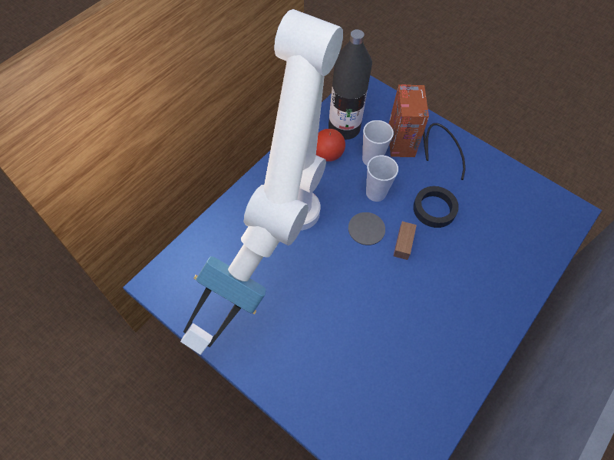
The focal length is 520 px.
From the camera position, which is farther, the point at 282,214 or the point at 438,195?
the point at 438,195

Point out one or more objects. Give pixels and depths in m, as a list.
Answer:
- block [196,339]: 0.956 m
- bottle [350,87]: 1.229 m
- cup [376,135]: 1.329 m

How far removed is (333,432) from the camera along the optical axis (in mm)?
1038

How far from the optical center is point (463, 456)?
1118mm

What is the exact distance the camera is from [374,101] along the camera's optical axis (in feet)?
4.819

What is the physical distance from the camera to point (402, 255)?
3.993 feet

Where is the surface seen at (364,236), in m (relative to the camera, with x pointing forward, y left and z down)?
(1.252, -0.139, 0.016)

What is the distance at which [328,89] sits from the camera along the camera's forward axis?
2468mm

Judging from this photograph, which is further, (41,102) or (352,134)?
(352,134)

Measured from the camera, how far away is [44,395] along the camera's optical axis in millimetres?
1752

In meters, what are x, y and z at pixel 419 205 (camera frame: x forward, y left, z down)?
(1.276, -0.275, -0.061)

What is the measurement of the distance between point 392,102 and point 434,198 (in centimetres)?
32.9

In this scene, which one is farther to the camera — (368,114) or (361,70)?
(368,114)

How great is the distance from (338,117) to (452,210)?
14.59 inches

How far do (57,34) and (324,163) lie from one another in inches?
21.97

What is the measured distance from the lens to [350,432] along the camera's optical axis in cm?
103.8

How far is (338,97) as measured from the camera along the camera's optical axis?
50.18 inches

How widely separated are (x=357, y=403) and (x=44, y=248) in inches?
58.99
